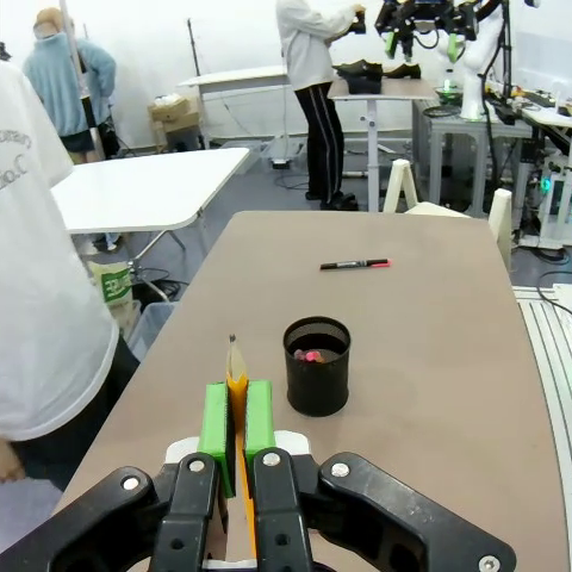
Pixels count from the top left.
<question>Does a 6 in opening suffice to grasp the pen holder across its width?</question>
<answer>Yes.</answer>
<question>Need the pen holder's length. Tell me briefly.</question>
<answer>Best guess, 5.0 in.</answer>
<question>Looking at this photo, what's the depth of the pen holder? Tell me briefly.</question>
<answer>The pen holder sits about 19.7 in away.</answer>
